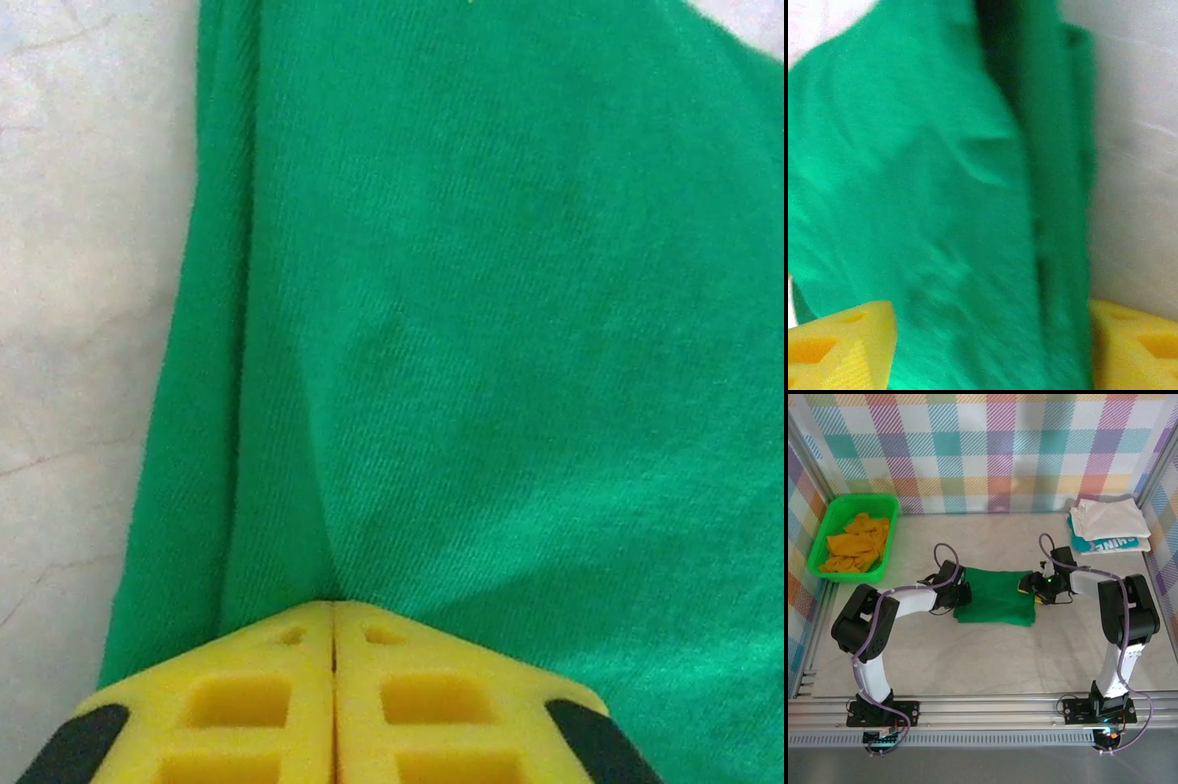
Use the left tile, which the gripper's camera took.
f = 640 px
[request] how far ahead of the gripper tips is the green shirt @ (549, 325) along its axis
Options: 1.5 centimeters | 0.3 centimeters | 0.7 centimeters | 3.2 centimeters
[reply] 3.2 centimeters
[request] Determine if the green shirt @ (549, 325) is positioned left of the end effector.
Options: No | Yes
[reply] No
